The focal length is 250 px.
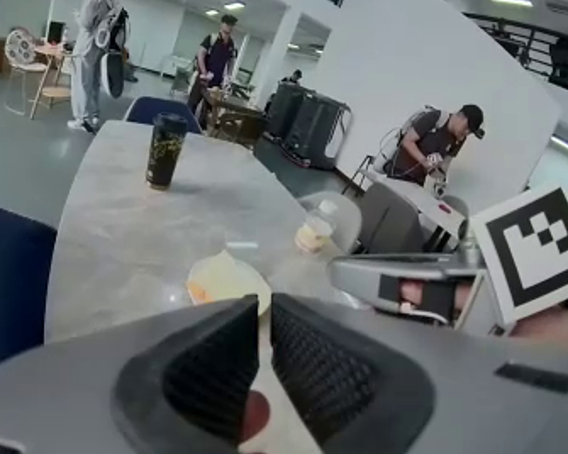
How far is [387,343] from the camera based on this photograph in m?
0.078

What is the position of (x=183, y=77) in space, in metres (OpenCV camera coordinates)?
(-2.150, -3.175, 4.603)

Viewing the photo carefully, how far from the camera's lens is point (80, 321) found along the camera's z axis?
11.38 inches

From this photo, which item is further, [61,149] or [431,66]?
[431,66]

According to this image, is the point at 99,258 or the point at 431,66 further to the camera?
the point at 431,66

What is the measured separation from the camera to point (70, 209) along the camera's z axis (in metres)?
0.412

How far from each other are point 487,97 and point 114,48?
3694mm

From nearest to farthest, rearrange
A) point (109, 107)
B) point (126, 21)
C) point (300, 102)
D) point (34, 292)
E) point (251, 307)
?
1. point (251, 307)
2. point (34, 292)
3. point (126, 21)
4. point (109, 107)
5. point (300, 102)

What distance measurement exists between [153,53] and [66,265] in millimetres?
6129

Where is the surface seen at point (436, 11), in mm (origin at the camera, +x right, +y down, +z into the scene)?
(1976, -2511, 2207)

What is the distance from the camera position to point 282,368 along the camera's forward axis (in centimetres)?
11.4

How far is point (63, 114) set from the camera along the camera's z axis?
1.968 meters

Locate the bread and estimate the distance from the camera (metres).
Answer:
(222, 278), 0.465 metres

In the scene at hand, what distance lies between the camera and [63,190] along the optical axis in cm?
131.3

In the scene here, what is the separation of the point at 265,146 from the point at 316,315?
3.730 meters

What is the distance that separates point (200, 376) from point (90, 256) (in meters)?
0.413

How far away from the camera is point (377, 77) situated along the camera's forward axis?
118.04 inches

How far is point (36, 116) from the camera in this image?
5.626 feet
